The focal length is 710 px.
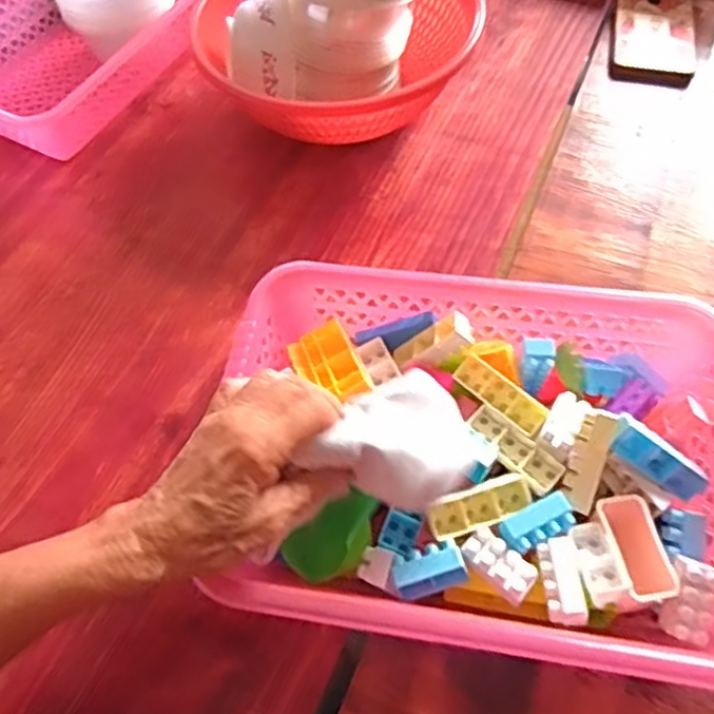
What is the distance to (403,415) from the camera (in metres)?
0.43

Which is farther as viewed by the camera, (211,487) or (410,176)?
(410,176)

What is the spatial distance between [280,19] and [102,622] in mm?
469

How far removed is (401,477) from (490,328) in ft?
0.47

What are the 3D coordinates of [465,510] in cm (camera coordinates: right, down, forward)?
(6.3, 8.7, 43.6)

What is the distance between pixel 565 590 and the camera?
40.2cm

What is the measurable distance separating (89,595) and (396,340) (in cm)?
24.5

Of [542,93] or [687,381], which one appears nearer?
[687,381]

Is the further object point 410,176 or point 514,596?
point 410,176

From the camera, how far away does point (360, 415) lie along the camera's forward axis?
1.346ft

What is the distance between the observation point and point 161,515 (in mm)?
360

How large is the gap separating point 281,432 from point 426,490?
86 millimetres

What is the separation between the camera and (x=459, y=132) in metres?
0.64

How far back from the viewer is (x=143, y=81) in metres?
0.69

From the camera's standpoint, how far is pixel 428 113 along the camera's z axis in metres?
0.65

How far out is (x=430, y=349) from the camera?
0.47 metres

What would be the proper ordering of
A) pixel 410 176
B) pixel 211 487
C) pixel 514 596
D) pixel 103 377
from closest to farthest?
1. pixel 211 487
2. pixel 514 596
3. pixel 103 377
4. pixel 410 176

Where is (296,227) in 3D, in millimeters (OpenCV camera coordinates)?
(-52, -112, 596)

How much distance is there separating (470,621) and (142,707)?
0.661 ft

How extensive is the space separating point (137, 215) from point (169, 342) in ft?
0.45

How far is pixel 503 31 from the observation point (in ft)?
2.34

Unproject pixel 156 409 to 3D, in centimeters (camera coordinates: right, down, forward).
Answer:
(-14.6, 3.7, 52.0)

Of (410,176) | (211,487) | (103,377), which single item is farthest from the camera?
(410,176)
